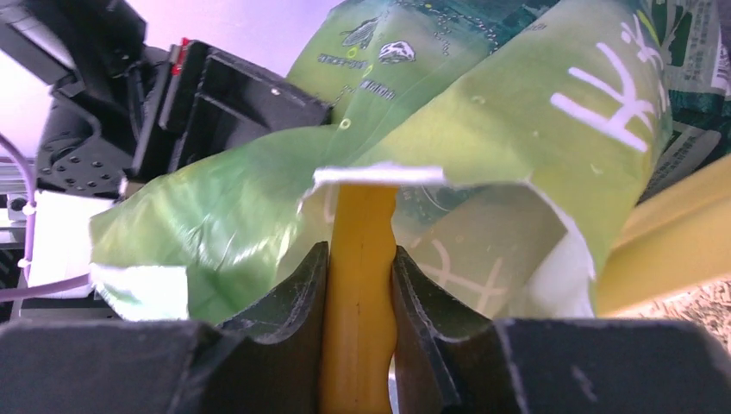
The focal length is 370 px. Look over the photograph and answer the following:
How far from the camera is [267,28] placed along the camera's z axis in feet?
1.89

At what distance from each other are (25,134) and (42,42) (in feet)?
1.80

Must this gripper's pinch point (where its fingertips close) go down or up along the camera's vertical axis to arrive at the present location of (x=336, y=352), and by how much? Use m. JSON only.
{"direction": "down", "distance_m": 0.019}

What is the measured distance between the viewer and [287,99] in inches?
6.90

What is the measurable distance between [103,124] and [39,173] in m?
0.06

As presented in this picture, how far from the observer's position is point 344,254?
114 millimetres

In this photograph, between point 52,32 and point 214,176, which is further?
point 52,32

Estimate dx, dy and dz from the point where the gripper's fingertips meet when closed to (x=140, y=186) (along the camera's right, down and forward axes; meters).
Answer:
(-0.124, -0.030, 0.059)

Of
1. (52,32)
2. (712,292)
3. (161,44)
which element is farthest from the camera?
(161,44)

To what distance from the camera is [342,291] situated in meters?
0.11

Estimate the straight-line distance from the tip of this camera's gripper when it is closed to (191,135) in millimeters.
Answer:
122

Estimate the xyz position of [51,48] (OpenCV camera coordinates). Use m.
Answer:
(-0.188, -0.095, 0.221)

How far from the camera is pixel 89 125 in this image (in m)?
0.26

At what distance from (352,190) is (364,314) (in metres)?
0.04

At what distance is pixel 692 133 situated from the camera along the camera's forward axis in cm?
20.2

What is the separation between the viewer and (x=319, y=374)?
0.09 metres

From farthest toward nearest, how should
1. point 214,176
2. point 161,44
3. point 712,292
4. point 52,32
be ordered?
point 161,44 → point 52,32 → point 712,292 → point 214,176

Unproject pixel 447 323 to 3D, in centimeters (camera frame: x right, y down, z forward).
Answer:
(1.7, 2.3, 7.3)

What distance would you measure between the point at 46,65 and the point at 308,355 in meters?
0.27

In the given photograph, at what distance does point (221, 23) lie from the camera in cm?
54.9

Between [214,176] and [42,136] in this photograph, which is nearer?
[214,176]

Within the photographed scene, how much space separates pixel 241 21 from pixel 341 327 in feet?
1.91

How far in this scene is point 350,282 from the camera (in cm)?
10.7

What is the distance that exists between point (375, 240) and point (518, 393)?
8.8 centimetres

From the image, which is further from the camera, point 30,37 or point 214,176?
point 30,37

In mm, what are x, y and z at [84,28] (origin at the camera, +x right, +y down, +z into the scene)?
(-165, -106, 218)

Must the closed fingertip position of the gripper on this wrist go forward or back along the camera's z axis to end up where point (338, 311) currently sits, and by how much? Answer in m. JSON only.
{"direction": "back", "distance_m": 0.048}
